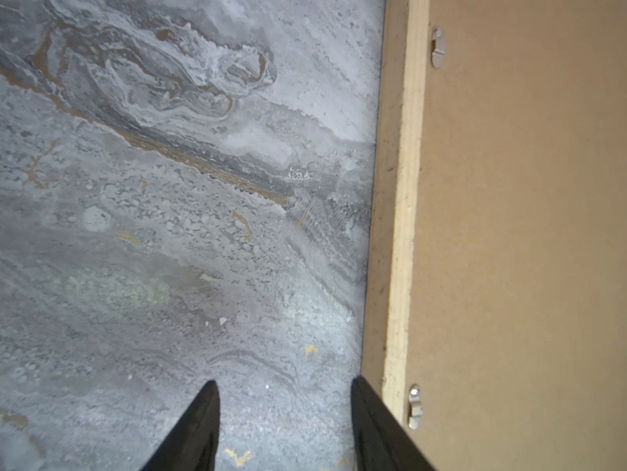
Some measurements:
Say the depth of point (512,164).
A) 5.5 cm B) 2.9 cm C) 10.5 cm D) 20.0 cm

D

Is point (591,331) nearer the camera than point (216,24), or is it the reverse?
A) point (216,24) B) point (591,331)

A

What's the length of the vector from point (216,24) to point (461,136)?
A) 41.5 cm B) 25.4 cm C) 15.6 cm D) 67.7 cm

C

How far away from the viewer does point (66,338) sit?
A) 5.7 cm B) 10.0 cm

B

